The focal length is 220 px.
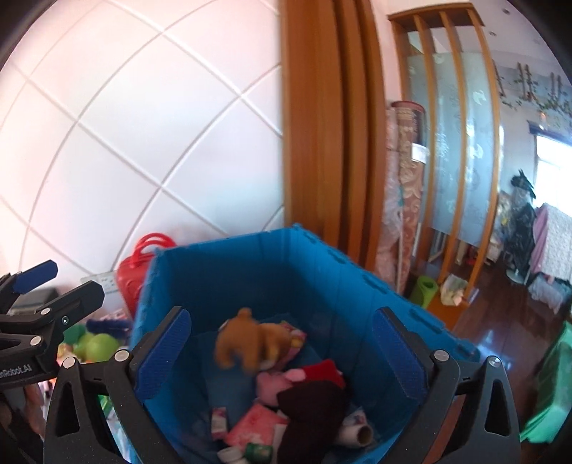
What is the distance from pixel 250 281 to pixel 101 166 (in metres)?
0.626

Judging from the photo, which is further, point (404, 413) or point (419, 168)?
point (419, 168)

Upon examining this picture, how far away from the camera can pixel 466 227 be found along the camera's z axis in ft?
3.132

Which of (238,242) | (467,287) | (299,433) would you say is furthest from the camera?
(467,287)

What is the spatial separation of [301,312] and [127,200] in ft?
2.205

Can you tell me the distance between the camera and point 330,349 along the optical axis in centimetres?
49.6

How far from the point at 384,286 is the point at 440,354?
0.299 meters

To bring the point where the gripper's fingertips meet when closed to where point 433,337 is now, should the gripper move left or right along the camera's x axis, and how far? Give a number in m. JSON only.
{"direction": "right", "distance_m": 0.215}

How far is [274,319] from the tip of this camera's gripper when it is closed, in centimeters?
59.8

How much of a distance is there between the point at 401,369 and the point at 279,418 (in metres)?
0.392

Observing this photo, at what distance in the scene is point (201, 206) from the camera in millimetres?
734

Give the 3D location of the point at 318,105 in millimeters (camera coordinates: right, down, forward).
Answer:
(132, -499, 674)

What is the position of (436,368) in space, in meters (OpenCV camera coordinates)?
(0.057, 0.046, 0.057)

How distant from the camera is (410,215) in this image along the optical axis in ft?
3.416

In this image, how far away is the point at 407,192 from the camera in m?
1.005

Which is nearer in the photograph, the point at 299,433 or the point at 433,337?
the point at 433,337

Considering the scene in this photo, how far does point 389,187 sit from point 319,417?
1003 mm

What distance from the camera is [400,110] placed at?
34.27 inches

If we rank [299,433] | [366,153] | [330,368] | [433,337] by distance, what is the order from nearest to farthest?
[433,337]
[299,433]
[330,368]
[366,153]

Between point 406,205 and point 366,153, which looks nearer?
point 366,153

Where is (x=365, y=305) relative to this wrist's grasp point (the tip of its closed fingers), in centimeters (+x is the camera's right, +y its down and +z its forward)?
(15.3, 7.6, 24.5)

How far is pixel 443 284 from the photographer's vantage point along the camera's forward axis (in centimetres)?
110.6

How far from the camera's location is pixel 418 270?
131.3 centimetres

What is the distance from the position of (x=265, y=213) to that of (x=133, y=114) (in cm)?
63.1

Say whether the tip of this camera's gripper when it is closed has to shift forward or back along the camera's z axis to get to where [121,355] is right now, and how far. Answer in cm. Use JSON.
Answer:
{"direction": "back", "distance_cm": 6.8}

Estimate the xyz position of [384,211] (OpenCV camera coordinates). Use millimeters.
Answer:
(507, -161, 994)

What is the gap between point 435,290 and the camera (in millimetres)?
1110
